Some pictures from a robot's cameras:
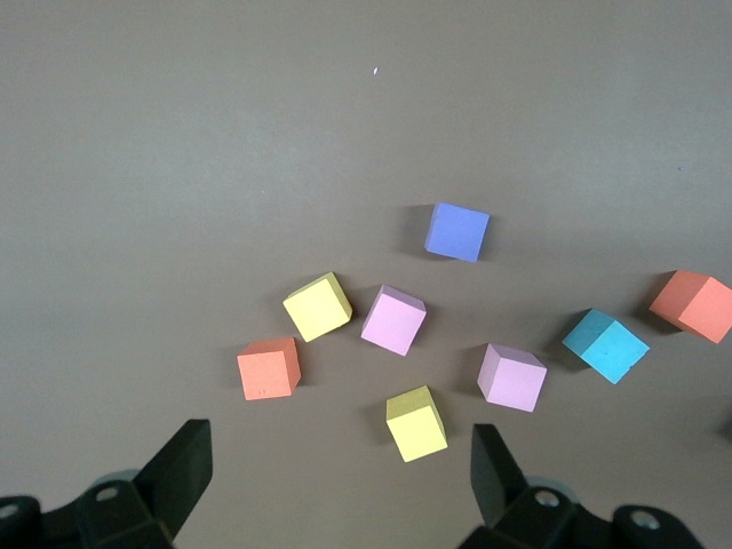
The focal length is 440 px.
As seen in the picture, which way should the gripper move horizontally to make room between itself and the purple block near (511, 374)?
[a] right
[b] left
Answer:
b
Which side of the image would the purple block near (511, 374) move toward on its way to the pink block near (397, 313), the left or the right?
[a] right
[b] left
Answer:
b
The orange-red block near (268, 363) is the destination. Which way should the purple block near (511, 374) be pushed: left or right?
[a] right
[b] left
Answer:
b
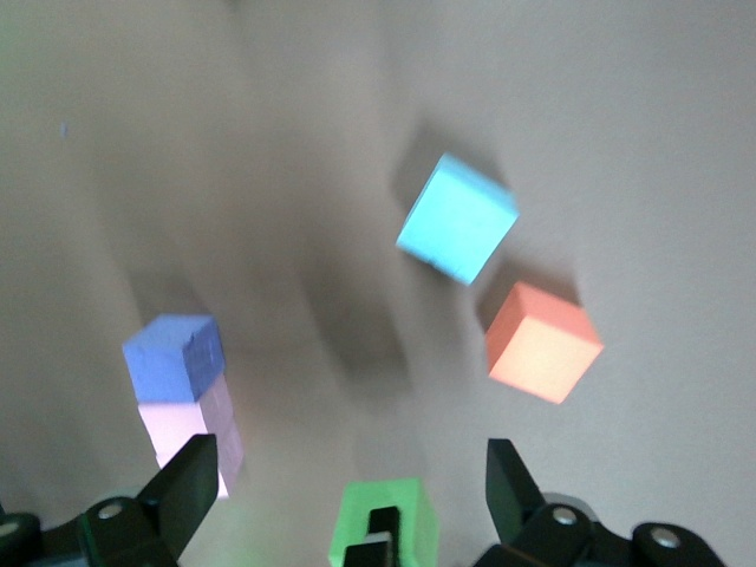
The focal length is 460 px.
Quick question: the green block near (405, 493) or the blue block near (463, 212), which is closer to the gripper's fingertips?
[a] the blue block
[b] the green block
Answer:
b
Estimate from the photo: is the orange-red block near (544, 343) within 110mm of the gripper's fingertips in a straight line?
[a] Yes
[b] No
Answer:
b
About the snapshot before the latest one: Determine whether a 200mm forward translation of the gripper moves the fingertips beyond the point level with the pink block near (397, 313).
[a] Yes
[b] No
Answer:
b
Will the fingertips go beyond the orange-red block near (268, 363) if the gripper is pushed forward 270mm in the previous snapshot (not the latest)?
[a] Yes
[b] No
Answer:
b
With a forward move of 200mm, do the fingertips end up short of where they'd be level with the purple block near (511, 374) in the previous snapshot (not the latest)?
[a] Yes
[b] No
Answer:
a
